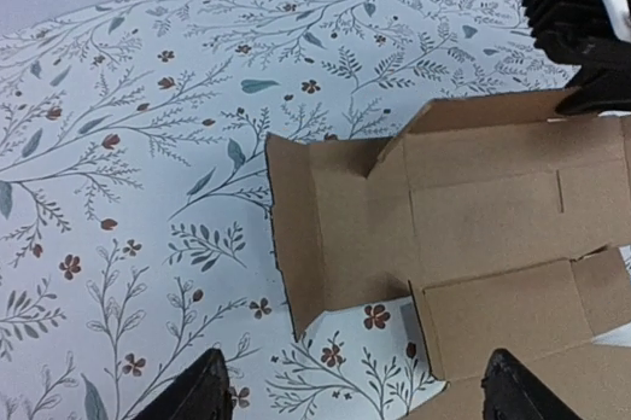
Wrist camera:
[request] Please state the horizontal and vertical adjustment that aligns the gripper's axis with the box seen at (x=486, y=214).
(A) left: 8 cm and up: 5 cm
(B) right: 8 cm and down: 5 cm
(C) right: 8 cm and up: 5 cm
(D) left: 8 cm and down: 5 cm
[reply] B
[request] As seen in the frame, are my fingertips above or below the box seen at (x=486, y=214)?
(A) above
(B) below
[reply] B
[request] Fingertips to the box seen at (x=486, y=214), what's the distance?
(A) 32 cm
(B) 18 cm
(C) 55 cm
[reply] B
